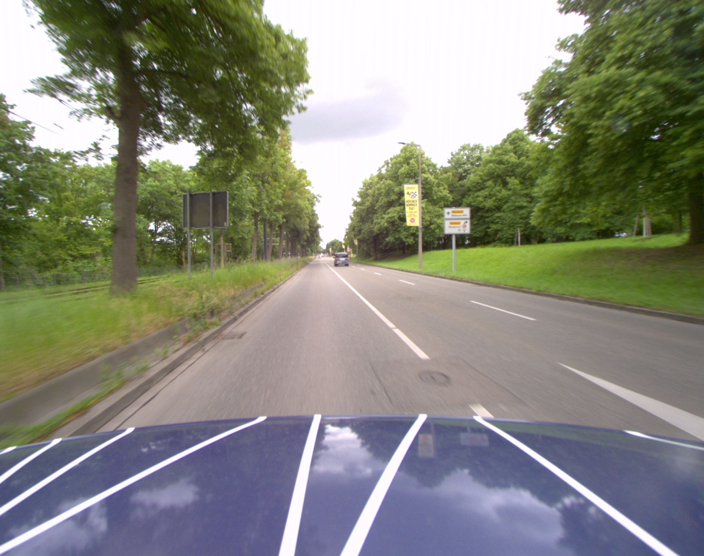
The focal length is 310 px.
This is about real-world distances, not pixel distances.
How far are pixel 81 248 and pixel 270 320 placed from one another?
95.1ft

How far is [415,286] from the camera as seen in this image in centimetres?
1470

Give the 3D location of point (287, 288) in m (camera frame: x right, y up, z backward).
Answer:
(-3.36, -0.54, -15.72)

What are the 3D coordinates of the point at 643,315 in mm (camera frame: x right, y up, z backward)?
(7134, -882, -8662)

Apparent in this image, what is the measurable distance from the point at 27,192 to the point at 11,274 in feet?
18.2

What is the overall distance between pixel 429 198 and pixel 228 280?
39890 mm

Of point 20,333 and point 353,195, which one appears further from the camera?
point 353,195

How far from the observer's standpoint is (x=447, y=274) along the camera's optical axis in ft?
67.9

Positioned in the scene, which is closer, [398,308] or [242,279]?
[398,308]

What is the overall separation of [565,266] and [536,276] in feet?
6.17

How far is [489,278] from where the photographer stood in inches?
629

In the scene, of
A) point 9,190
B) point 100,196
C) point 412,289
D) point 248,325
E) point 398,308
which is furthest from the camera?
point 100,196

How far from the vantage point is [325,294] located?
1195 cm

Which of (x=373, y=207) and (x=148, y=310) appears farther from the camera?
(x=373, y=207)

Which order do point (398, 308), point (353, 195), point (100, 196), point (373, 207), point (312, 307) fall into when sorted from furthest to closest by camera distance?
point (353, 195) > point (373, 207) > point (100, 196) > point (312, 307) > point (398, 308)

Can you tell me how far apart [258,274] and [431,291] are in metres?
7.49

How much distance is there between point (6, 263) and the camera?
1662 cm

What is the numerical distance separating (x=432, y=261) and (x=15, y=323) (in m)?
30.8

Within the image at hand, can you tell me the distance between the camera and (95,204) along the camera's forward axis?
1087 inches

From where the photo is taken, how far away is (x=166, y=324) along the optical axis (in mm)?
5054

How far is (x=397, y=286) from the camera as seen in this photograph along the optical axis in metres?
14.3

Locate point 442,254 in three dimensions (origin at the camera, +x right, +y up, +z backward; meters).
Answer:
(9.36, 2.58, -34.46)

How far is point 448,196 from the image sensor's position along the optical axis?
44.7m
